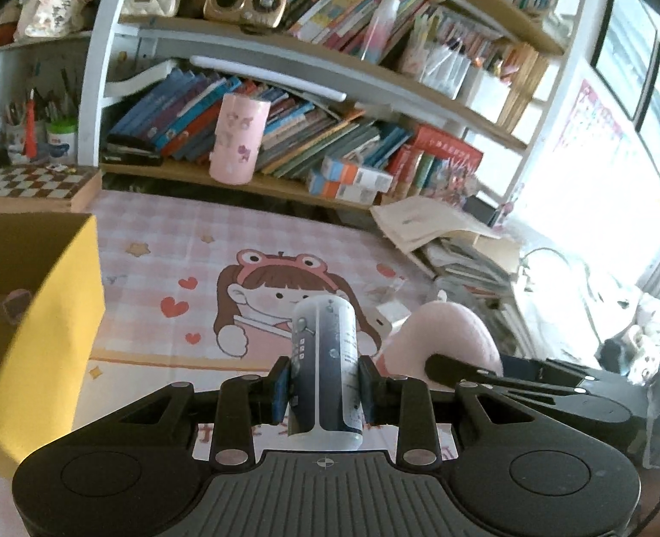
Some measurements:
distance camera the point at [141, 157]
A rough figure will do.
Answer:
Approximately 518 millimeters
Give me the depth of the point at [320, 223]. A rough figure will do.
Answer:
Approximately 634 millimeters
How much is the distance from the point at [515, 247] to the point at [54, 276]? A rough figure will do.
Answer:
Approximately 748 millimeters
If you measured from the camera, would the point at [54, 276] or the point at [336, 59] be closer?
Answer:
The point at [54, 276]
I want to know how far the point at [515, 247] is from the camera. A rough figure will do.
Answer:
Approximately 614 millimeters
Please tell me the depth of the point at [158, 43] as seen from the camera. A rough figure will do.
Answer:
Approximately 552 millimeters
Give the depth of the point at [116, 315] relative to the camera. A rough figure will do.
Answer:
Approximately 288 millimeters
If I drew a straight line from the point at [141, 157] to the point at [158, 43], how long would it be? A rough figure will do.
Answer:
Approximately 340 millimeters
